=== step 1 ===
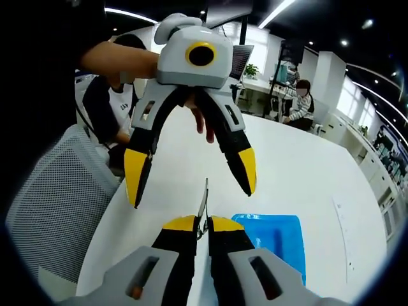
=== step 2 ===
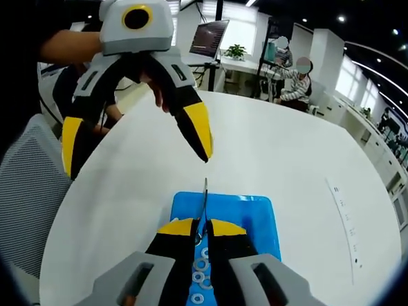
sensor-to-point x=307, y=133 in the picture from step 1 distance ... 23.5 inches
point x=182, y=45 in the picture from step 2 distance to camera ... 124.5 inches
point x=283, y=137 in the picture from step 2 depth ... 15.4 inches
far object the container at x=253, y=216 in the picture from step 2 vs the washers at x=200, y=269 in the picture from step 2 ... The container
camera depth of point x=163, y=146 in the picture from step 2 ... 12.0 inches
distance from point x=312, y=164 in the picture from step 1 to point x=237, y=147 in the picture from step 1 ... 17.2 inches
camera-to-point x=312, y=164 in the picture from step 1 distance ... 14.9 inches
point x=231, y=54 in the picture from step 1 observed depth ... 4.0 inches
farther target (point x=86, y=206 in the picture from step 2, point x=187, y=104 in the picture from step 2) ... Point x=86, y=206 in the picture from step 2
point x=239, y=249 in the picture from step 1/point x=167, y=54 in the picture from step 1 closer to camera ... Point x=239, y=249 in the picture from step 1
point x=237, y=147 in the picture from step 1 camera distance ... 5.3 inches
